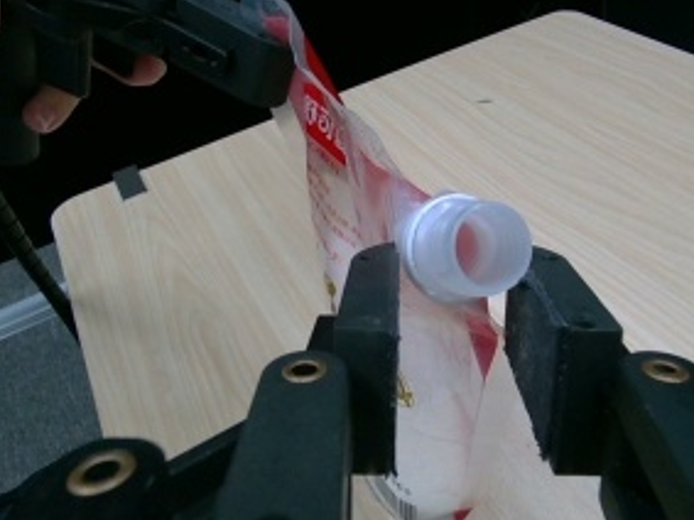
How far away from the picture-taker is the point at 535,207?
378 mm

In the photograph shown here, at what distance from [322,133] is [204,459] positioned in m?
0.127

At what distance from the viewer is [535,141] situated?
43.4cm

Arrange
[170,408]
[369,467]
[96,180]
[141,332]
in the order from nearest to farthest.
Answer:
1. [369,467]
2. [170,408]
3. [141,332]
4. [96,180]

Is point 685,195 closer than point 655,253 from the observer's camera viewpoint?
No

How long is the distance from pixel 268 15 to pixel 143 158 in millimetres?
1119

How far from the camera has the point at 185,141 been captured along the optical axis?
123.3 cm

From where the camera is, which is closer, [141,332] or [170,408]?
[170,408]

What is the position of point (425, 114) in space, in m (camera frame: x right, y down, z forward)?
(0.073, -0.136, 0.488)

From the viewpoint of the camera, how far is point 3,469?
3.315 ft

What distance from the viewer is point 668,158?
0.392 meters

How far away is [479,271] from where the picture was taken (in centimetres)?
8.1

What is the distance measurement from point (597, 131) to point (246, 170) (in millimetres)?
301

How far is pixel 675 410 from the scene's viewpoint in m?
0.057

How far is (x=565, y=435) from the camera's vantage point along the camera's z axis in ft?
0.244

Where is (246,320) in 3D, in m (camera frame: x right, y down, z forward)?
(-0.063, 0.038, 0.350)

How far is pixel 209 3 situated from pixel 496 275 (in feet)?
0.515

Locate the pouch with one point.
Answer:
(361, 192)
